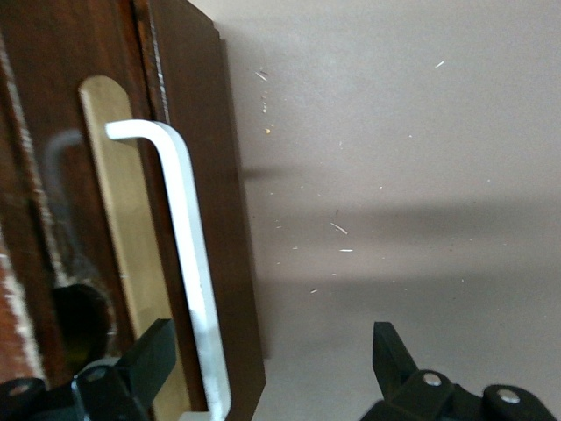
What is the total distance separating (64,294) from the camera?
12.7cm

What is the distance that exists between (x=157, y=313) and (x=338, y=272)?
18.3 centimetres

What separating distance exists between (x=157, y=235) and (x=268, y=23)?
20.3 cm

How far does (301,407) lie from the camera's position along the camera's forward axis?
0.35 meters

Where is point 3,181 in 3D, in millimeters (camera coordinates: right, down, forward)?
(-91, -11, 110)

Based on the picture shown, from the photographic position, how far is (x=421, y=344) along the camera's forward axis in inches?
12.15

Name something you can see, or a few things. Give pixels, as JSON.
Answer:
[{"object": "drawer", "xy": [197, 175]}]

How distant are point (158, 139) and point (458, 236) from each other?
24.6 centimetres

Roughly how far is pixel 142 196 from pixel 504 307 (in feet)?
0.97

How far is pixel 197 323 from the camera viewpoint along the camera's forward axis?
0.539 ft

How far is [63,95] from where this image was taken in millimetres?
130

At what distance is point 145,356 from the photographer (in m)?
0.12

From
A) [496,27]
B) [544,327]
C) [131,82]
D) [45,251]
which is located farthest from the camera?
[544,327]

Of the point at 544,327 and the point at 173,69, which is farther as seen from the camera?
the point at 544,327

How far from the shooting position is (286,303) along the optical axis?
0.33 m

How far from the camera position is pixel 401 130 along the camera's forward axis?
0.27m

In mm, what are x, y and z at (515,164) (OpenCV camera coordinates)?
(179, -38, 259)

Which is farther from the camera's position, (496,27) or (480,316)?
(480,316)
